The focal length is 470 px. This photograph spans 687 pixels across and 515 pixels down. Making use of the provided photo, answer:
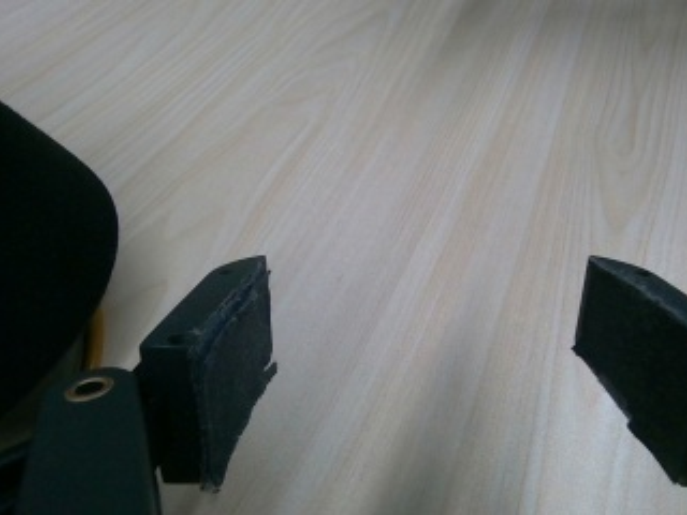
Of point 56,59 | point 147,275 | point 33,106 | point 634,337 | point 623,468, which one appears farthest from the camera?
point 56,59

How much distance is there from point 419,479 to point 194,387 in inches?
4.02

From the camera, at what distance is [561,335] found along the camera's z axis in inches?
6.64

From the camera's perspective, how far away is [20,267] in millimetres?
130

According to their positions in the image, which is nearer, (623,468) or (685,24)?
(623,468)

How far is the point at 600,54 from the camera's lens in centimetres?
27.3

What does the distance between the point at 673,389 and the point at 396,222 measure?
145 mm

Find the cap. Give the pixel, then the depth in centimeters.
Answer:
[3,247], 12.8 centimeters

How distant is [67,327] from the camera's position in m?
0.133

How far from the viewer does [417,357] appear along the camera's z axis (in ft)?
0.555

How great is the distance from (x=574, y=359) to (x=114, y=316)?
0.176 metres

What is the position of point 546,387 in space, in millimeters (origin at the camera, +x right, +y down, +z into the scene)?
(71, 46, 158)

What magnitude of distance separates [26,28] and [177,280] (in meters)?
0.258

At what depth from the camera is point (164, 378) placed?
2.75 inches

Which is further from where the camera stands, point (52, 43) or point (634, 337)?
point (52, 43)

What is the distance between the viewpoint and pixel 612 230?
0.194m

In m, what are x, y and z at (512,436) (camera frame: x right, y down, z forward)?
(0.056, 0.059, 0.150)

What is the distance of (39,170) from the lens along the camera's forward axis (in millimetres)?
150
